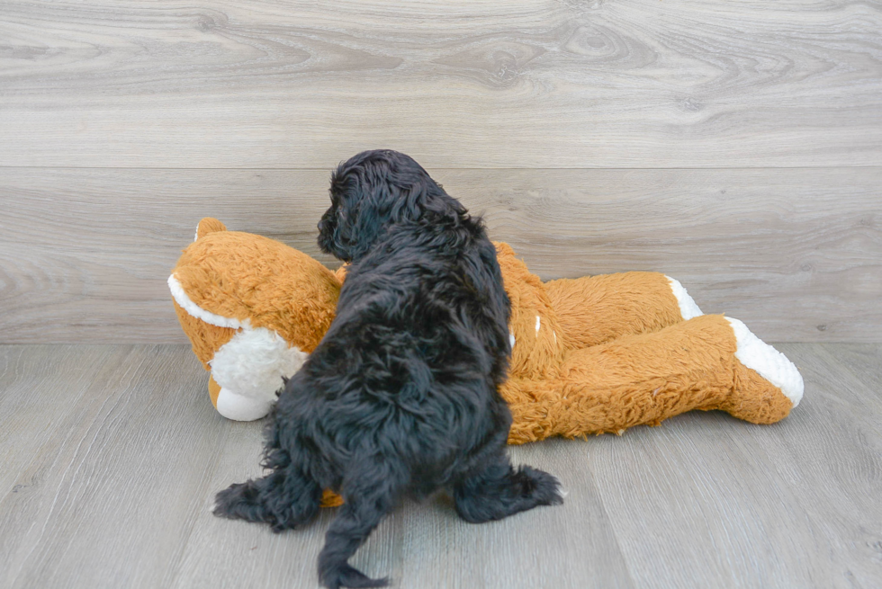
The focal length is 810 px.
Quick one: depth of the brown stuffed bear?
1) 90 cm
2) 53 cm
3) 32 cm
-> 1
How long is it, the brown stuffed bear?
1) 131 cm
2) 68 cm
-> 2
